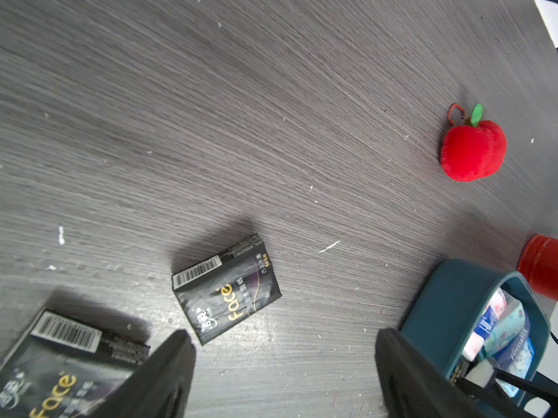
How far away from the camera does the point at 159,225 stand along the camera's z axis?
157mm

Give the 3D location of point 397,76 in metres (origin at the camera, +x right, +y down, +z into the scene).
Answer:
(0.103, -0.109, 0.217)

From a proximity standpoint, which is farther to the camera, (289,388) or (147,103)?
(289,388)

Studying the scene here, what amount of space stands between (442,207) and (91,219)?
328 millimetres

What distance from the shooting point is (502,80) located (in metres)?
0.289

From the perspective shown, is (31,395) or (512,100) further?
(512,100)

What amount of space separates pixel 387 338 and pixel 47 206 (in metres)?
0.172

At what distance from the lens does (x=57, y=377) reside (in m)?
0.130

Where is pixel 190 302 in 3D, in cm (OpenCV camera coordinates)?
(-5.4, 5.4, 15.4)

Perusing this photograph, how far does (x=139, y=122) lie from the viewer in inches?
5.55

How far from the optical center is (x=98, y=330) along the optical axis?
15.0cm

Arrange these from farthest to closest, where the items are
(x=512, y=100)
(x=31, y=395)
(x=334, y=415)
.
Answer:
(x=512, y=100) > (x=334, y=415) > (x=31, y=395)

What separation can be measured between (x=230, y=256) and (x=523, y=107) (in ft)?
1.353

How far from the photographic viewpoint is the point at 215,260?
166mm

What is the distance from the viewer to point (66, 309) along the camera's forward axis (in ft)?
0.477

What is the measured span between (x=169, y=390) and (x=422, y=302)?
0.959ft

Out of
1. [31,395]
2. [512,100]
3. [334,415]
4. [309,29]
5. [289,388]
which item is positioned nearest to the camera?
[31,395]

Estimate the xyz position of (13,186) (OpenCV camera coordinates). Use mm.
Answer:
(-132, -11, 124)

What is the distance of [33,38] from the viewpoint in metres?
0.116

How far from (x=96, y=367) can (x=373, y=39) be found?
0.918ft

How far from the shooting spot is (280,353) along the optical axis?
8.84 inches

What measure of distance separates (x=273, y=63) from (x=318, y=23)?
0.046m

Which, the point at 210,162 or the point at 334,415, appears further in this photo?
the point at 334,415
